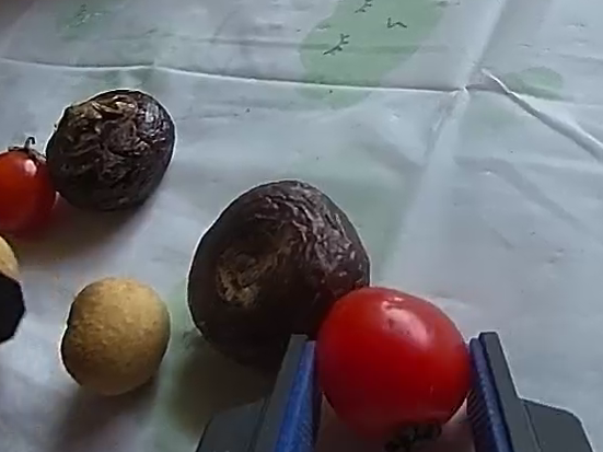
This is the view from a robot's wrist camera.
- If the picture were gradually cropped from its left side, which of the small tan fruit near 116,327 or the red tomato near 390,361 would survive longer?
A) the red tomato B) the small tan fruit
- A)
- If a robot used the small tan fruit near 116,327's position as its estimate of where the red tomato near 390,361 is, which way would that estimate be off in the image, right or left?
A) left B) right
- A)
